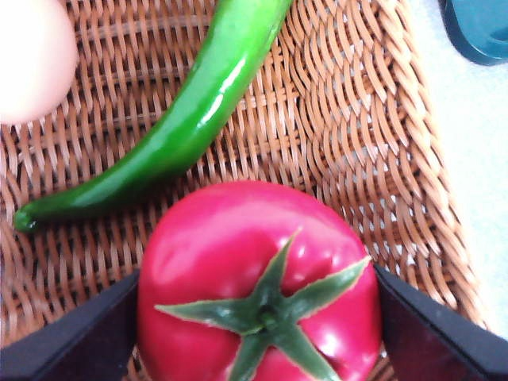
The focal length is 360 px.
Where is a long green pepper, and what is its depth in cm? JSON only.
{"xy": [198, 103], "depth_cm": 14.7}
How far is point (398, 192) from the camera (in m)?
0.140
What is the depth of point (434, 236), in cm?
13.2
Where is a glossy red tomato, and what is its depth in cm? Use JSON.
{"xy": [238, 246], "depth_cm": 9.9}
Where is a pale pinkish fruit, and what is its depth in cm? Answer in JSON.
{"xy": [28, 55], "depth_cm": 13.1}
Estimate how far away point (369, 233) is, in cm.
15.5
